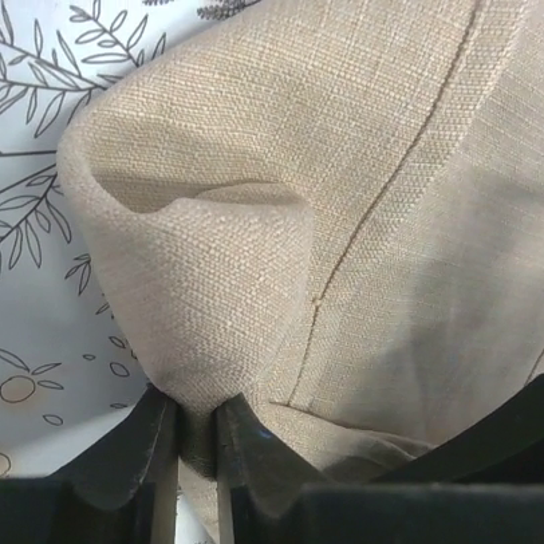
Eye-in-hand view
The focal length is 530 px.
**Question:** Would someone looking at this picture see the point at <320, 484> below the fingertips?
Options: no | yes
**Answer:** yes

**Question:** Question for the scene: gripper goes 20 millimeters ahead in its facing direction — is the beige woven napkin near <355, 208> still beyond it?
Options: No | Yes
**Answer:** Yes

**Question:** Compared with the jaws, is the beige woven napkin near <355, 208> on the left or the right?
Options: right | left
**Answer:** right

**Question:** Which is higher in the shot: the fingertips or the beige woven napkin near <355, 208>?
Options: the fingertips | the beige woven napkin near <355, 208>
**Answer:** the beige woven napkin near <355, 208>

